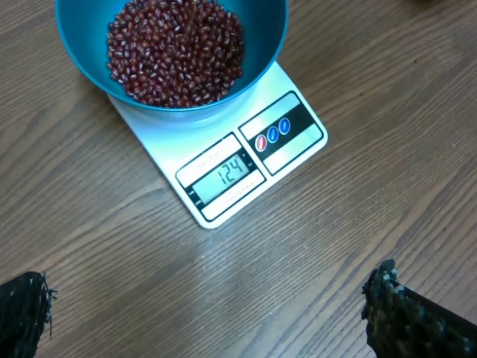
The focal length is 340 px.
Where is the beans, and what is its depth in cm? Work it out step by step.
Pixel: (177, 44)
Edges: (107, 48), (244, 48)
Size in the image = 244 − 107 = 137 px
Actual size ≈ 11.9 cm
Depth = focal length × actual size ÷ size in the image = 340 × 11.9 ÷ 137 = 29.5 cm
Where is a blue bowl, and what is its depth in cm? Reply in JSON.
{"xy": [81, 34], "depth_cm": 25.4}
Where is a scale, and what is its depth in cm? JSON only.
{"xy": [301, 117], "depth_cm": 31.9}
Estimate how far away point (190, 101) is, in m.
0.280
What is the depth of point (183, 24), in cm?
28.6
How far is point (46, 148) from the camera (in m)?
0.314
